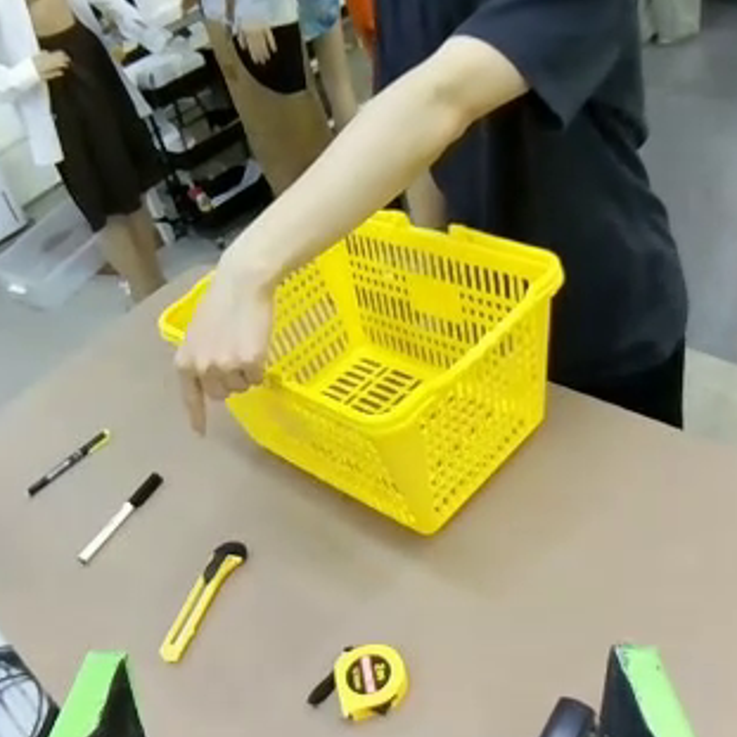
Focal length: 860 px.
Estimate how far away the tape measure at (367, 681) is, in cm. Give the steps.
Actual span ≈ 6.9 cm
Edge pixels: (343, 714), (393, 647)
Span in the image = √((393 − 343)² + (714 − 647)²) = 84 px
Distance from the camera = focal length × actual span / span in the image = 860 × 6.9 / 84 = 70.6 cm
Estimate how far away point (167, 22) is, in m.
2.602
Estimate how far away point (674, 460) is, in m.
0.788
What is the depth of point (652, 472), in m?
0.785
